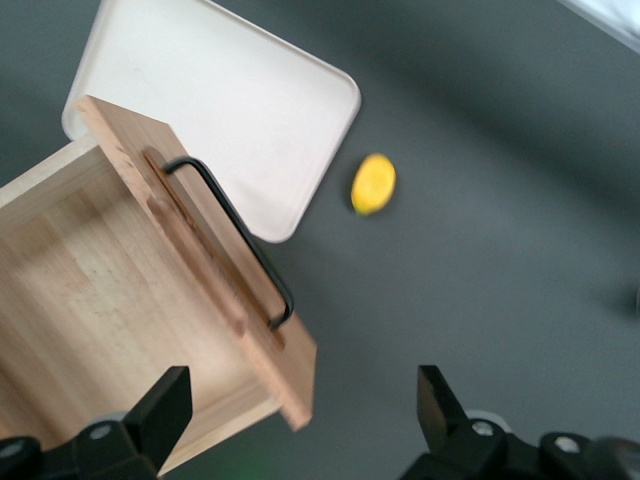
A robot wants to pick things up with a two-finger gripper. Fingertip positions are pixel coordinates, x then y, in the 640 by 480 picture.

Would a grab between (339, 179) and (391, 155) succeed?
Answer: No

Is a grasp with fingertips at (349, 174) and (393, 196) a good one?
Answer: Yes

